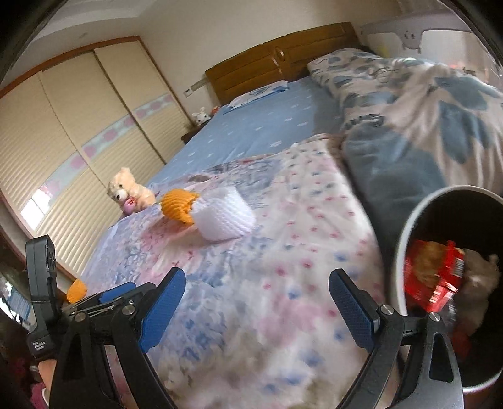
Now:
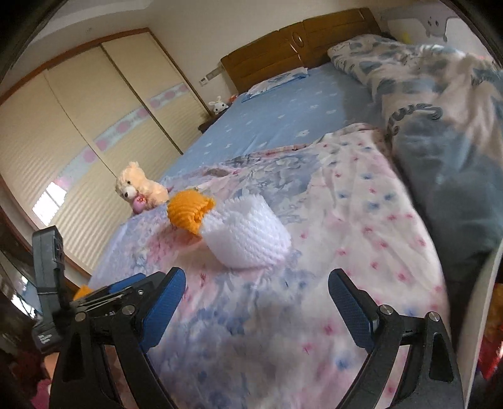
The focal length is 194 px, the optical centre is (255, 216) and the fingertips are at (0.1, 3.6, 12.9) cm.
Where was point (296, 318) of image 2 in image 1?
[258, 268]
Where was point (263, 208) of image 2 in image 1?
[237, 194]
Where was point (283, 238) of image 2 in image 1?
[250, 216]
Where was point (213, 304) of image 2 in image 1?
[199, 269]
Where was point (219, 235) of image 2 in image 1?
[204, 214]
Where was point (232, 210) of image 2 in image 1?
[214, 197]
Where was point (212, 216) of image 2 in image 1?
[198, 202]
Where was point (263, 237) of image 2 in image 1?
[236, 214]
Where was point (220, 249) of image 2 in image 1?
[205, 225]
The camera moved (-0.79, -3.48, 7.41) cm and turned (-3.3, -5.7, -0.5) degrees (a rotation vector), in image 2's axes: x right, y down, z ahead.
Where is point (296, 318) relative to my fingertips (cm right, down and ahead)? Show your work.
Same point in image 1: (258, 268)
Lens distortion: too large to triangulate
Depth ≈ 13.2 cm
Right of the camera ≈ 3.1 cm
Down from the camera ≈ 7.9 cm
Offset = (right, down, depth) − fingertips = (3.1, 7.9, 13.2) − (0.1, 3.6, 12.9) = (3.0, 4.3, 0.3) cm
Between the fingers? no
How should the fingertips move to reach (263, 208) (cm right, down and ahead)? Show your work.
Same point in image 1: (237, 194)
Lens distortion: small
With the camera's turn undone = (237, 194) rotated by (3.3, 5.7, 0.5) degrees = (257, 183)
Parallax in y = 183 − 208 = -25 px
Pixels from centre = 183 − 216 = -33 px
Depth = (focal length × move down − pixels from centre × move ahead) ÷ parallax = (194 × (-3.48) − (-33) × 7.41) ÷ (-25) = (-675.12 − (-244.53)) ÷ (-25) = -430.59 ÷ (-25) = 17.2 cm
Right of the camera = (x − centre x) × depth ÷ focal length = (263 − 255) × 17.2 ÷ 194 = 0.7 cm
Down from the camera = (y − centre y) × depth ÷ focal length = (208 − 216) × 17.2 ÷ 194 = -0.7 cm
Offset = (right, down, depth) − fingertips = (0.7, -0.7, 17.2) − (0.1, 3.6, 12.9) = (0.6, -4.3, 4.3) cm
Between the fingers? no
